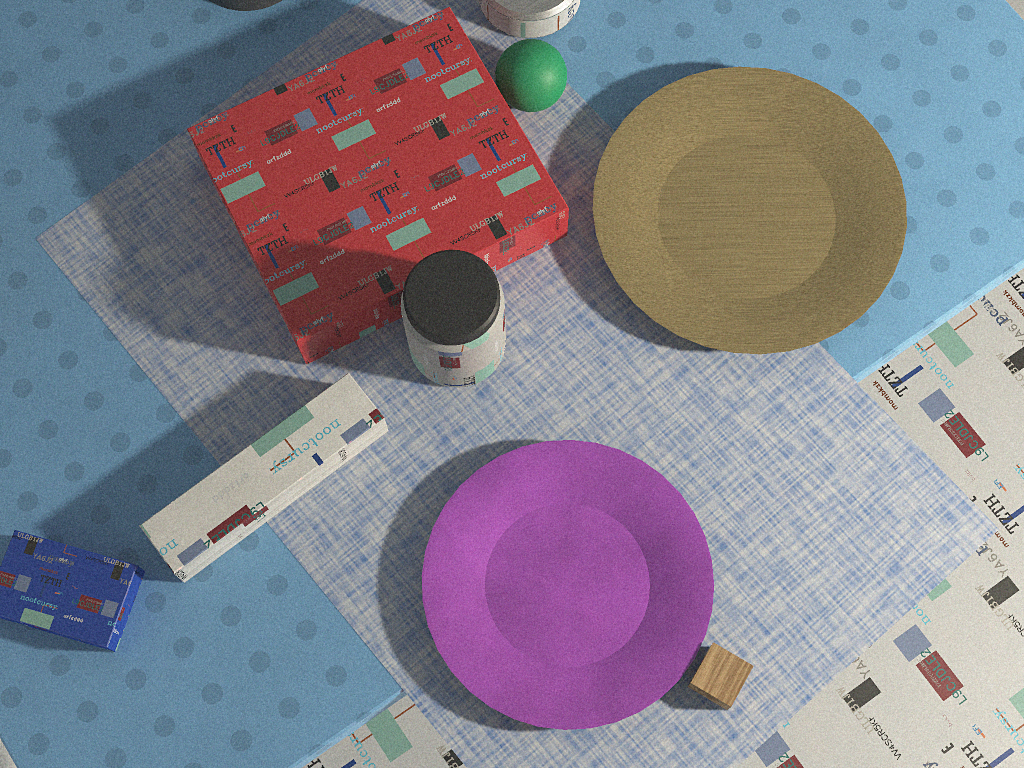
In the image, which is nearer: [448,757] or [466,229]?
[466,229]

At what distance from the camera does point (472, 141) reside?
3.793ft

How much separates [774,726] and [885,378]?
2.801 ft

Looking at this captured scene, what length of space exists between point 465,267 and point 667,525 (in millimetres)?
237

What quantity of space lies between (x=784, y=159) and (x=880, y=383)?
2.306 feet

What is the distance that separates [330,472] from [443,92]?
30.3 cm

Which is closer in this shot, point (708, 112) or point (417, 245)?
point (417, 245)

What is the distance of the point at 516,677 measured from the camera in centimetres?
107.5

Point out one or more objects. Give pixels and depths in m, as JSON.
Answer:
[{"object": "plate", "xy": [749, 210], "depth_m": 1.190}]

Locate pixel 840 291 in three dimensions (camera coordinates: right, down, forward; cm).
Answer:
(24.9, -7.0, 115.9)

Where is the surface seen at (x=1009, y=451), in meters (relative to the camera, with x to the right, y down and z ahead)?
(0.592, 0.080, 1.816)

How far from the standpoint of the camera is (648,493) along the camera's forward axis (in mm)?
1111

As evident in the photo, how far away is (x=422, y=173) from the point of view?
114.8 cm

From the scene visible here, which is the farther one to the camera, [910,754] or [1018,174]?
[910,754]

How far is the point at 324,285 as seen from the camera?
112.1cm

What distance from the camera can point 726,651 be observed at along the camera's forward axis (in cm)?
106.7

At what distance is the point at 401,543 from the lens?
1115 millimetres

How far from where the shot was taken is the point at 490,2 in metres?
1.22
